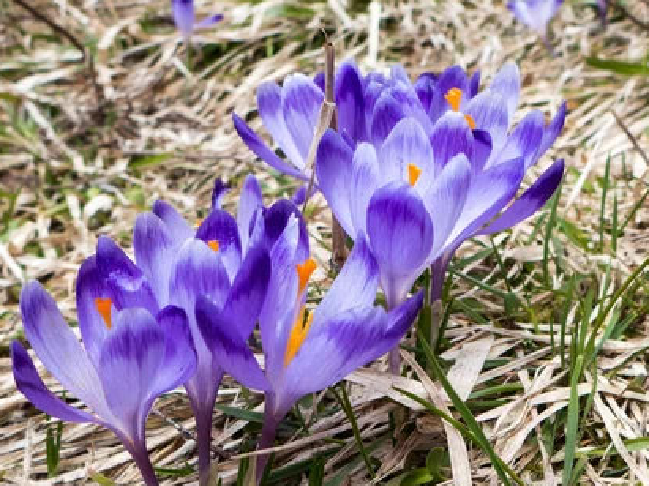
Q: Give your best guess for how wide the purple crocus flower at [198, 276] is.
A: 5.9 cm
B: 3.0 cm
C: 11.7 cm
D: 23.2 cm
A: A
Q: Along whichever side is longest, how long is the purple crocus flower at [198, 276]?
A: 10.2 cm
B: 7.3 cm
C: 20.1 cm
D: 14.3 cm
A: A
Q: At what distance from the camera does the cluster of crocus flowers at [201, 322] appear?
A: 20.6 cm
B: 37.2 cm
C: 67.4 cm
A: B
